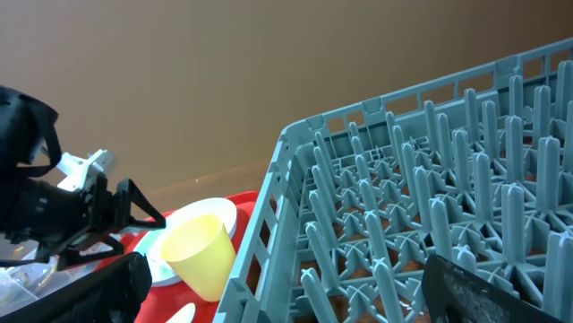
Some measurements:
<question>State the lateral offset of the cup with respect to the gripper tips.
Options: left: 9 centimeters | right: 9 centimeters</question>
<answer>left: 9 centimeters</answer>
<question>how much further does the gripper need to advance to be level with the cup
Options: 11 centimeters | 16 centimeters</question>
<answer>16 centimeters</answer>
